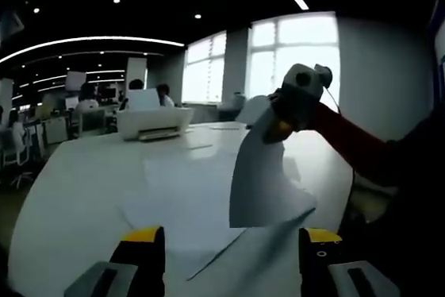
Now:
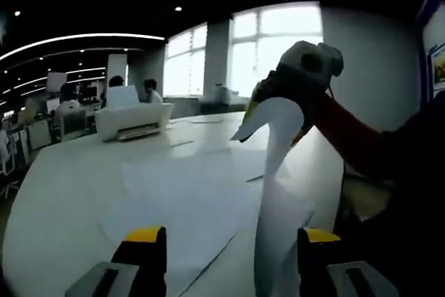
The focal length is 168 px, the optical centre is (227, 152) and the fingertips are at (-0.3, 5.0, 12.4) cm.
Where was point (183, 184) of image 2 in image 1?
[202, 182]
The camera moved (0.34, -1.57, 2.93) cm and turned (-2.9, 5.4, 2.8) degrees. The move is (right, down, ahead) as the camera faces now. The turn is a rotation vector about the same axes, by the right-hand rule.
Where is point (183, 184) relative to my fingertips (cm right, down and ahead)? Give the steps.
Same point in image 1: (202, 182)
Lens distortion: small
Without the rotation = (202, 182) rotated by (2.9, -5.4, -2.8) degrees = (187, 175)
Parallax in y = 175 - 184 = -9 px, too small to triangulate
Depth by eye ~ 35.8 cm
Right of the camera ~ -9.8 cm
Down from the camera ~ 7.2 cm
Offset = (right, down, depth) - fingertips = (-9.8, 7.2, 35.8) - (-0.3, 5.0, 12.4) = (-9.5, 2.2, 23.4) cm
Between the fingers? no
